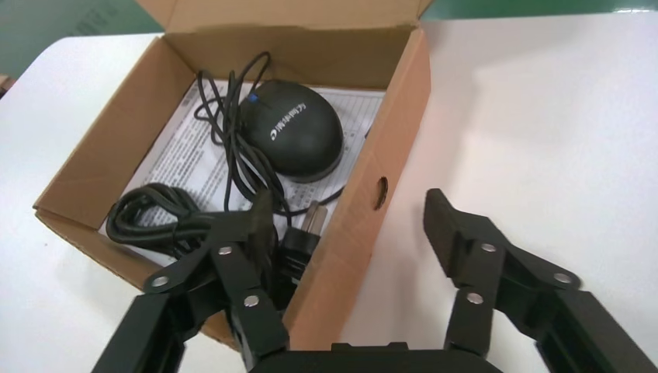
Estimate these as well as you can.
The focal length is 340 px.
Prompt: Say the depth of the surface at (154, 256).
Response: 0.236 m

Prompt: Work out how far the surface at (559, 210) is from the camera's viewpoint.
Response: 0.158 m

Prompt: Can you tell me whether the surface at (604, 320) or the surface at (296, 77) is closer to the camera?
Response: the surface at (604, 320)

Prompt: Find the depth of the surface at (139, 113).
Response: 0.281 m

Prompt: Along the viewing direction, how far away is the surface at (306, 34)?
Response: 0.214 m

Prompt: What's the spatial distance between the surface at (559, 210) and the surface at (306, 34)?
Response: 0.173 m

